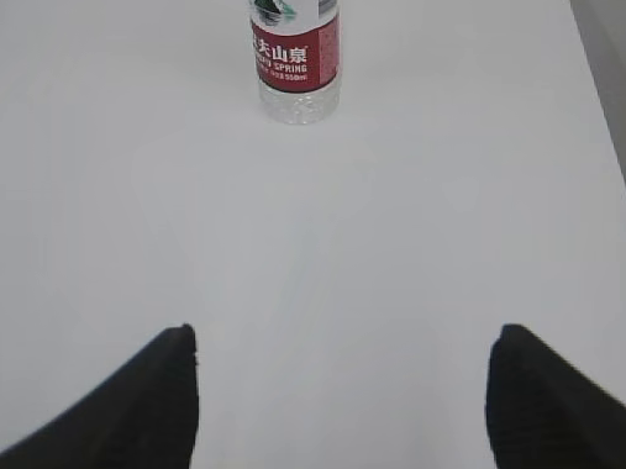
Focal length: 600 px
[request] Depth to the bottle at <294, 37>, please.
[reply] Around 0.409 m.
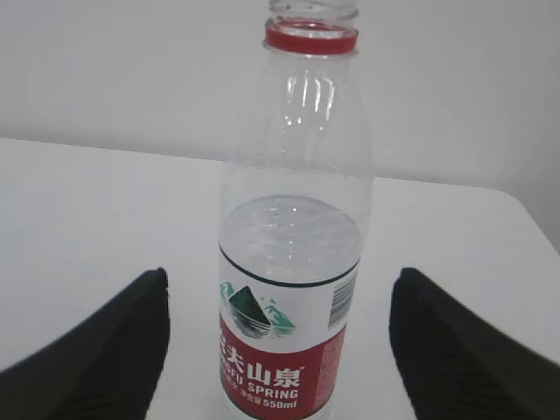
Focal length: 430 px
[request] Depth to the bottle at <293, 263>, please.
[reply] Around 0.164 m.
